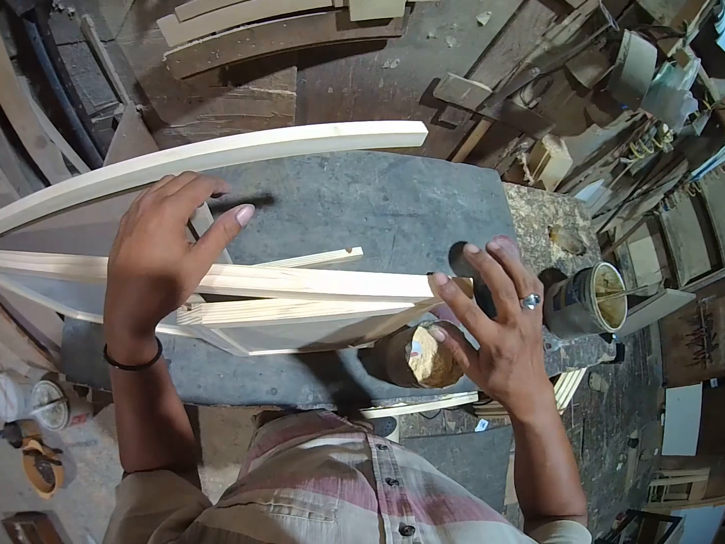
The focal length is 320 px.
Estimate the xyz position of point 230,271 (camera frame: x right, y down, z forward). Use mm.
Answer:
(-102, 0, 230)

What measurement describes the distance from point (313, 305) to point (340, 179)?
0.545 meters

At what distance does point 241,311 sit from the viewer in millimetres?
249

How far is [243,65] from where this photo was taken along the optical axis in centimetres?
65.2

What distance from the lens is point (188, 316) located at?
237 millimetres

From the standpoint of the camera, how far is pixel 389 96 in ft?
2.837

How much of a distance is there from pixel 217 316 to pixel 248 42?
605 millimetres

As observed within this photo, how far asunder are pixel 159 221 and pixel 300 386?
469mm

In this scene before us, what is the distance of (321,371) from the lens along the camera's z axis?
0.998m

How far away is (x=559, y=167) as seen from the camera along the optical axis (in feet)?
3.189

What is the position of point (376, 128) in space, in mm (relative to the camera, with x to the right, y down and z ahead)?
(18, -155, 317)

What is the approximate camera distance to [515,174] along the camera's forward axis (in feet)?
3.699

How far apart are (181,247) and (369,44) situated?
724 millimetres

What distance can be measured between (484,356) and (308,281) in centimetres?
16.4

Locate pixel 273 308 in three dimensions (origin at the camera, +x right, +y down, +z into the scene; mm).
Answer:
(-74, 31, 255)

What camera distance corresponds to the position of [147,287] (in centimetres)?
17.7

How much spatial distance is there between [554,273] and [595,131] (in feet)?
2.454

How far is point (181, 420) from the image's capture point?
252 mm
